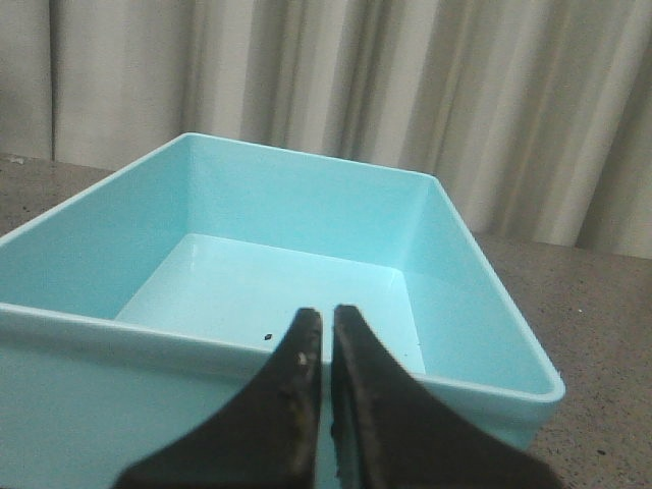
* **forward TCP travel left to the blue box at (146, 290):** 24.9 centimeters
* **lateral correction for the blue box:** left 13.5 centimeters
